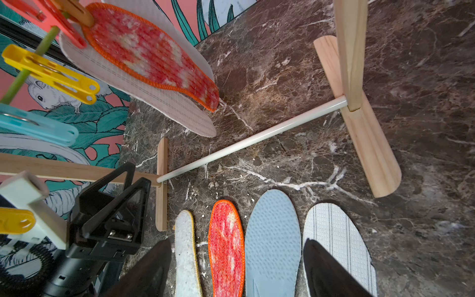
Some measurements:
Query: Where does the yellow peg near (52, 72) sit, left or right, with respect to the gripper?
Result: Left
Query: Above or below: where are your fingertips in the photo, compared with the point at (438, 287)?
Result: Above
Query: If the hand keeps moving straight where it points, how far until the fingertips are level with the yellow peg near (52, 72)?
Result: 0.086 m
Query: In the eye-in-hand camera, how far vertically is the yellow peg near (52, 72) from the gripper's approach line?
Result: 0.082 m up
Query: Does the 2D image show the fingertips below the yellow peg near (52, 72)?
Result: Yes
